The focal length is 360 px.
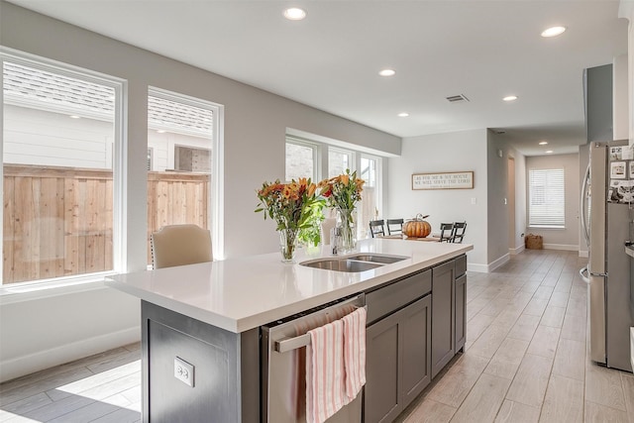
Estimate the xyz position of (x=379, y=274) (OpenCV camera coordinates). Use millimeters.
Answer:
(286, 288, 1644)

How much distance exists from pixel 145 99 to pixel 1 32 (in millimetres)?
996

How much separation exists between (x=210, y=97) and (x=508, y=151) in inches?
264

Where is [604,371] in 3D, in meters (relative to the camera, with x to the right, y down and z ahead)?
(2.04, 1.14, 2.57)

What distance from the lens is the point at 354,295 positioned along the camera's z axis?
5.00ft

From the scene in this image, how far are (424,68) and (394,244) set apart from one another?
1859 millimetres

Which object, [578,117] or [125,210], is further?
[578,117]

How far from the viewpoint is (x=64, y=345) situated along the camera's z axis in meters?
2.75

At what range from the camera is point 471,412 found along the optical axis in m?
2.06

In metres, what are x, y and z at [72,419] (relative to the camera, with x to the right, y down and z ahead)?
(-1.36, 1.16, 2.02)

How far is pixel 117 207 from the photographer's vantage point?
310 cm

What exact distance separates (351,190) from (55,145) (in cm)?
235

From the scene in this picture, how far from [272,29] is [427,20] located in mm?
1151

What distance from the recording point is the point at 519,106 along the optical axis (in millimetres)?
4961

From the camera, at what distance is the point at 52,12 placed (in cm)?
257

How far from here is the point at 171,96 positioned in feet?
11.5

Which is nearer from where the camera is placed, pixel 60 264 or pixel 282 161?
pixel 60 264

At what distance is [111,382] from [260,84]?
3.14 metres

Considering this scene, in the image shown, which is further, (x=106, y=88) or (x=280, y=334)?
(x=106, y=88)

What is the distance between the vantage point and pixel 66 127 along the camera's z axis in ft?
9.47

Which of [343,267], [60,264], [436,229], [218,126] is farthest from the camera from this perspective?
[436,229]

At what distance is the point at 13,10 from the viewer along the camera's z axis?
2.47 m

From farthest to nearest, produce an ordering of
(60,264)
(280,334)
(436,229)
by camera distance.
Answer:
1. (436,229)
2. (60,264)
3. (280,334)
